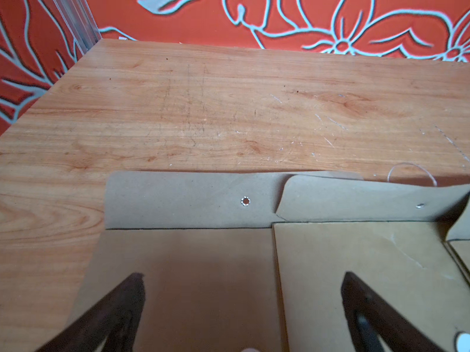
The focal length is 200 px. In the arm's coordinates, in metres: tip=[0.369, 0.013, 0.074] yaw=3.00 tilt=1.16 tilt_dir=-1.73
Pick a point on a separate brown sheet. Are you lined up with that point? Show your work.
Separate brown sheet: pixel (211, 308)
Going straight down, the gripper lands at: (238, 301)
Offset right in the image ≈ -0.019 m
Offset up in the image ≈ -0.005 m
Image right, in the arm's axes = (cos(yaw), sin(yaw)) = (cos(3.00), sin(3.00)) = (-0.990, 0.141)
Image up, in the arm's axes = (-sin(yaw), cos(yaw)) = (-0.141, -0.990)
Move = offset right × image right + offset up × image up = -0.019 × (-0.990, 0.141) + (-0.005) × (-0.141, -0.990) = (0.020, 0.002) m
Goal = tip + move = (0.369, 0.013) + (0.020, 0.002) = (0.389, 0.015) m
Length of the move = √(0.020² + 0.002²) = 0.02010 m
Lined up (within 0.02 m)? 0.02010 ≥ 0.02, so no
